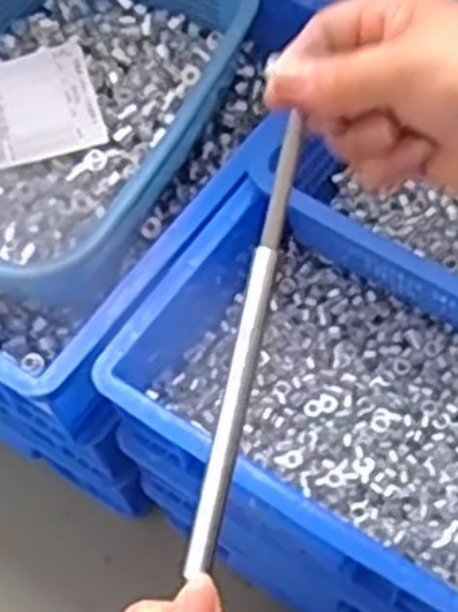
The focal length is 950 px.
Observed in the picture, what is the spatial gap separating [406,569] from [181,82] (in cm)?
43.9

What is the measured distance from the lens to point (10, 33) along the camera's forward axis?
84.3 cm

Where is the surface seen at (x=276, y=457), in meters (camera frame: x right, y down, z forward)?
(0.035, 0.110, 0.692)

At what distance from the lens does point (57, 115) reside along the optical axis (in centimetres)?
77.5

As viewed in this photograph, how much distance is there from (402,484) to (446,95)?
37.5cm

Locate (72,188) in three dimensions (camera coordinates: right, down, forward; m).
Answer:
(-0.119, -0.090, 0.743)

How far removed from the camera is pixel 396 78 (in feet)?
1.200

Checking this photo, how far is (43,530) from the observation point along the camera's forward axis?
911 mm

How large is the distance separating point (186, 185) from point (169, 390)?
0.596 ft

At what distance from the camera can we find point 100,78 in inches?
31.52

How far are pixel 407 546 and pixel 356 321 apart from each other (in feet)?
0.600

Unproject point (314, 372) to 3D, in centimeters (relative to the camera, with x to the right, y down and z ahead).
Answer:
(6.5, 5.1, 71.8)

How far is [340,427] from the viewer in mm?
700

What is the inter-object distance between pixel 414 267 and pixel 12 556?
0.494m

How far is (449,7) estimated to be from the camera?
14.87 inches

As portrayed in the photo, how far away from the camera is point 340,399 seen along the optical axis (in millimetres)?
712

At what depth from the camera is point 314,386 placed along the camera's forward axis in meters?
0.715
